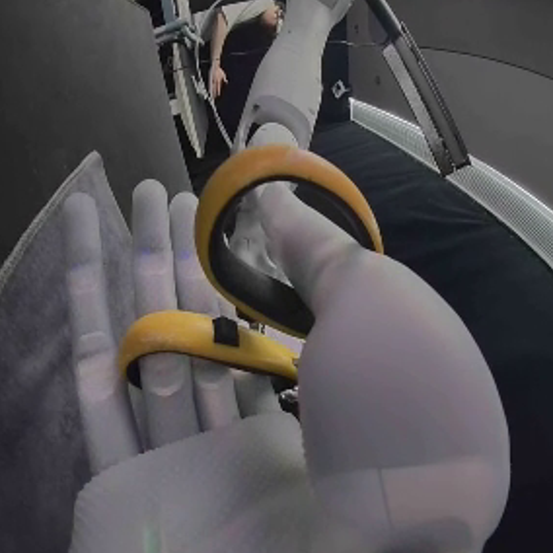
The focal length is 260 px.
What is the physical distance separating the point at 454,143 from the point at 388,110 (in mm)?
1865

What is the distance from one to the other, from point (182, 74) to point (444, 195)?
1720mm

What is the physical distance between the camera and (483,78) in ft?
3.449

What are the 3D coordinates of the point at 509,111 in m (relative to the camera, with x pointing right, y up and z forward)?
(1.235, 0.731, 0.966)

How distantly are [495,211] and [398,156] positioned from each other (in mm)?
956

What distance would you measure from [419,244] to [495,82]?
0.896 meters

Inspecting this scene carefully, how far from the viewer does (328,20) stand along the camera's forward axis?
0.355m

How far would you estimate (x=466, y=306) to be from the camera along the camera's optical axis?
3.134 feet

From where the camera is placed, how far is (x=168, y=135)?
52.7cm

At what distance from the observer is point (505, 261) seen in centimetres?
104.9

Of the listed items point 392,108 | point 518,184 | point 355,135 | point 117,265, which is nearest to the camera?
point 117,265

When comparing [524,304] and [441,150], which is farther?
[524,304]

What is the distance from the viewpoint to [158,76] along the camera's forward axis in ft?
1.637

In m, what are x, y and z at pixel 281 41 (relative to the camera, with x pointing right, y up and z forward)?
(0.004, 0.286, 0.341)

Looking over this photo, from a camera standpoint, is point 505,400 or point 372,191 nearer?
point 505,400

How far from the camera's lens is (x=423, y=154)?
182.8 cm

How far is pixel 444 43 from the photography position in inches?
48.64

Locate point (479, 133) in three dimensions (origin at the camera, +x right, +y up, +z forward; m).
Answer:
(1.219, 0.714, 1.210)

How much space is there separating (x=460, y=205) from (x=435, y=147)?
3.532ft

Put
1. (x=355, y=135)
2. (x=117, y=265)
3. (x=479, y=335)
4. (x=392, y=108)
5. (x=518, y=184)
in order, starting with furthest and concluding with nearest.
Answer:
(x=355, y=135), (x=392, y=108), (x=518, y=184), (x=479, y=335), (x=117, y=265)

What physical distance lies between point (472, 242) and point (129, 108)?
155.2 cm

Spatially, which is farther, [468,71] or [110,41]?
[468,71]

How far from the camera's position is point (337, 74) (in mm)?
2496
